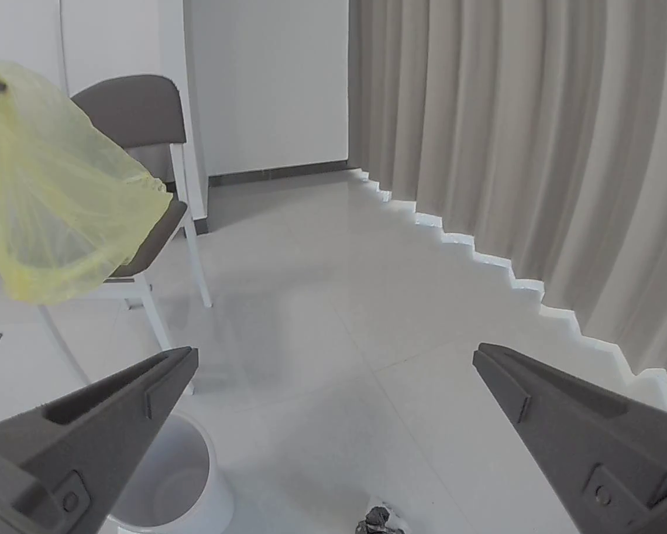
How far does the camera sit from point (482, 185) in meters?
1.181

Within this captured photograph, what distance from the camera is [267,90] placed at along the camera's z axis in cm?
184.9

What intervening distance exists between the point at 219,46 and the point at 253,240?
1352 millimetres

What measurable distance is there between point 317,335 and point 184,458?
524 millimetres

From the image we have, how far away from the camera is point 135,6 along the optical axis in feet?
4.007

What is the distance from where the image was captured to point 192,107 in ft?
4.337

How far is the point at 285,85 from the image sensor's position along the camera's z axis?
6.147ft

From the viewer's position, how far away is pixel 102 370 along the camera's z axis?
807 mm

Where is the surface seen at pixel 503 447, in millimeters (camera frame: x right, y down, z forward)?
(406, 458, 652)

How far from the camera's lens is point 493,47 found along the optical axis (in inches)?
36.05

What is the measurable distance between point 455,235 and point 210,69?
1.850 metres

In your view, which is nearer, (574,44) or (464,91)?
(574,44)

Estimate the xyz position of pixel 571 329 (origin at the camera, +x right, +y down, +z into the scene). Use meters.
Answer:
(0.842, 0.263, 0.925)

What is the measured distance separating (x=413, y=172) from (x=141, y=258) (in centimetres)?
148.3

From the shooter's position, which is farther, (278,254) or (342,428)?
(278,254)

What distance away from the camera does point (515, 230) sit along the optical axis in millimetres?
1143

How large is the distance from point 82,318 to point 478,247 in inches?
65.27

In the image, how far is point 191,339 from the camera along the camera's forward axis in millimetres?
952

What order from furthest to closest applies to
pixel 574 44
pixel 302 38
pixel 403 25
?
pixel 302 38 → pixel 403 25 → pixel 574 44

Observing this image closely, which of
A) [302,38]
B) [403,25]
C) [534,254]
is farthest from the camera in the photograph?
[302,38]

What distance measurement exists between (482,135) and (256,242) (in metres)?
1.171

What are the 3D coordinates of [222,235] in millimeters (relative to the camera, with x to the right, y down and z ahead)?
(-585, -153, 1532)
